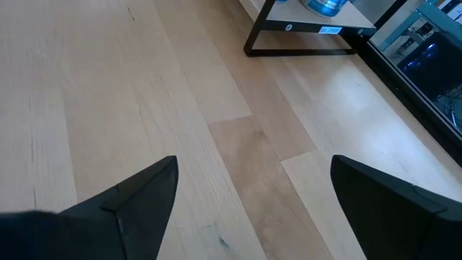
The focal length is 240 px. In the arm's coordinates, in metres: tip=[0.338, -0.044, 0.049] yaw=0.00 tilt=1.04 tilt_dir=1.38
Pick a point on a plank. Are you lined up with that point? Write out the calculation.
Plank: at (291, 239)
Where the gripper would land if lowered vertically: (219, 209)
Gap right in the picture ≈ 0.051 m
Gap up in the picture ≈ -0.014 m
Picture right, in the arm's axes = (cos(yaw), sin(yaw)) = (cos(0.00), sin(0.00)) = (1.000, 0.000)
Picture up, in the arm's axes = (-sin(yaw), cos(yaw)) = (0.000, 1.000)
Move = gap right × picture right + gap up × picture up = 0.051 × (1.000, 0.000) + (-0.014) × (0.000, 1.000) = (0.051, -0.014) m
Target = tip + move = (0.338, -0.044) + (0.051, -0.014) = (0.389, -0.058) m
Distance to move = √(0.051² + (-0.014)²) = 0.053 m
Lined up (within 0.02 m)? 0.053 ≥ 0.02, so no
